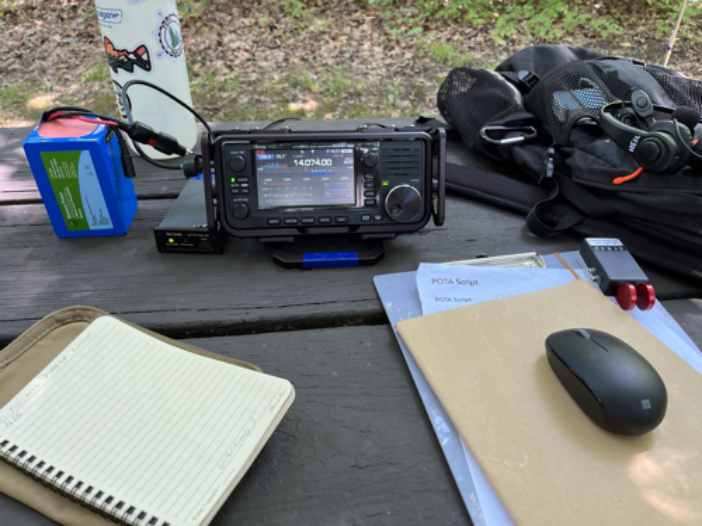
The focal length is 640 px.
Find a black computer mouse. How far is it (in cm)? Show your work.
Location: (608, 380)
Edges: (552, 334), (659, 422)
Span in pixels = sqrt((659 - 552)**2 + (422 - 334)**2) = 139 px
Actual span ~ 9.3 cm
Depth = focal length * actual span / span in pixels = 640 * 9.3 / 139 = 42.8 cm
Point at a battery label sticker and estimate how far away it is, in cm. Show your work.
Location: (77, 190)
Edges: (58, 152), (97, 229)
Span in pixels = sqrt((97 - 58)**2 + (229 - 152)**2) = 86 px
Actual span ~ 8.0 cm
Depth = focal length * actual span / span in pixels = 640 * 8.0 / 86 = 59.5 cm
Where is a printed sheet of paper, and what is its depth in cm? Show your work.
Location: (480, 284)
Edges: (417, 289), (572, 277)
Span in pixels = sqrt((572 - 417)**2 + (289 - 277)**2) = 155 px
Actual span ~ 13.3 cm
Depth = focal length * actual span / span in pixels = 640 * 13.3 / 155 = 54.9 cm
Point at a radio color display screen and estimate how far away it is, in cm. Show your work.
Location: (305, 177)
Edges: (257, 178), (353, 176)
Span in pixels = sqrt((353 - 257)**2 + (178 - 176)**2) = 96 px
Actual span ~ 8.7 cm
Depth = focal length * actual span / span in pixels = 640 * 8.7 / 96 = 58.0 cm
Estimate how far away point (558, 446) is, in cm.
41.9
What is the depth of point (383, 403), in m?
0.46
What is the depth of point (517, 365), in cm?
46.9
